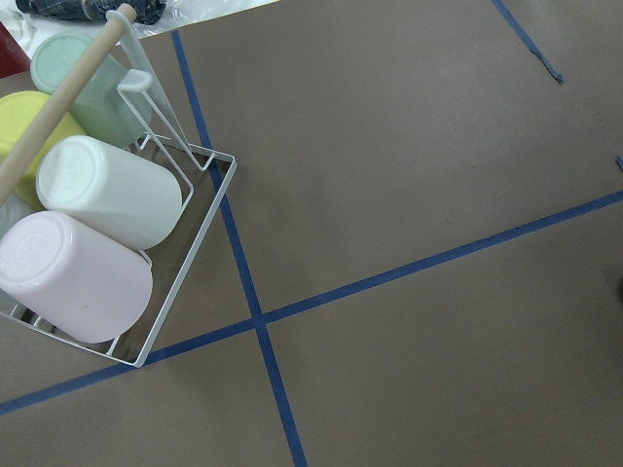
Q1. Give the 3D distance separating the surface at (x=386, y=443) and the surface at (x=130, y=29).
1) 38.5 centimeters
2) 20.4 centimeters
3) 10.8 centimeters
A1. 1

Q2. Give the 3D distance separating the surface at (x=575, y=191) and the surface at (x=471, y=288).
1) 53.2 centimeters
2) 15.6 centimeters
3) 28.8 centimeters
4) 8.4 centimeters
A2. 2

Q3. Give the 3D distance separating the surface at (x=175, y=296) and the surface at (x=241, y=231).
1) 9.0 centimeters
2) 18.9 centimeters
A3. 1

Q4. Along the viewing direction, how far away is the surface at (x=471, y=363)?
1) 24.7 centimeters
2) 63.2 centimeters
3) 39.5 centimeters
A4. 3

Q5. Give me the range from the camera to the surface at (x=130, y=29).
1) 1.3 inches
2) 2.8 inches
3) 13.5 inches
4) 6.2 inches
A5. 3

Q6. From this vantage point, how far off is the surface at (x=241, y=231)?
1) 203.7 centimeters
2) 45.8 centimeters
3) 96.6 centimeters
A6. 2

